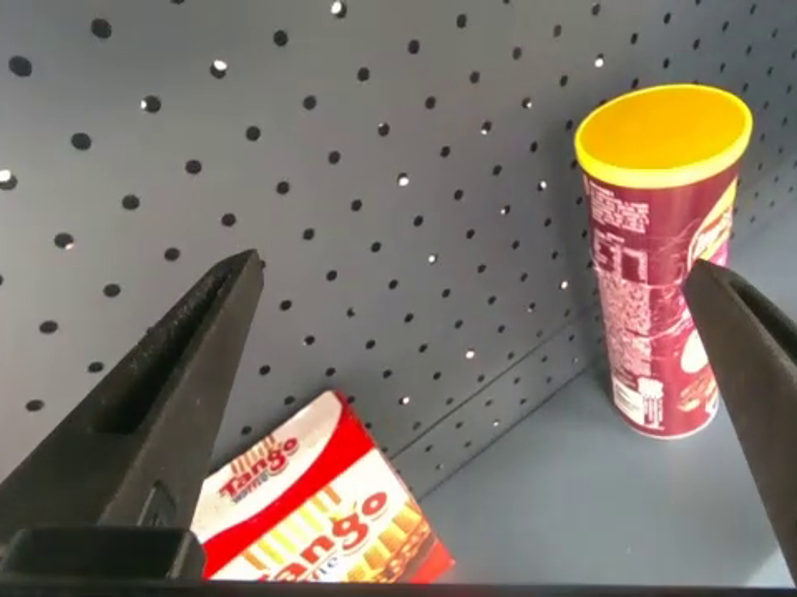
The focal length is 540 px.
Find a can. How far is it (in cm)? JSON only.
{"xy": [660, 141], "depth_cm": 27.3}
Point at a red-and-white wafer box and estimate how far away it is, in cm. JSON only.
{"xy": [306, 514], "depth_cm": 26.3}
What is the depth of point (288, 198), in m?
0.228
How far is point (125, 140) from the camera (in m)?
0.184
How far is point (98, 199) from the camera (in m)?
0.188
